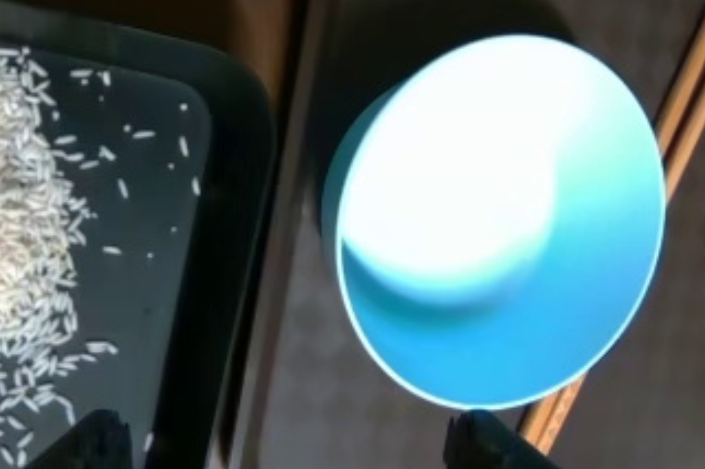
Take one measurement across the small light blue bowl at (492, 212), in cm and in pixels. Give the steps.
Actual span ~ 11.5 cm
Edges: (349, 312), (650, 132)
Apparent span = sqrt((650 - 349)**2 + (312 - 132)**2) = 351 px
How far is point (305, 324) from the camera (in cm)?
25.7
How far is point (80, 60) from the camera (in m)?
0.221
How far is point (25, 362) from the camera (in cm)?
22.9
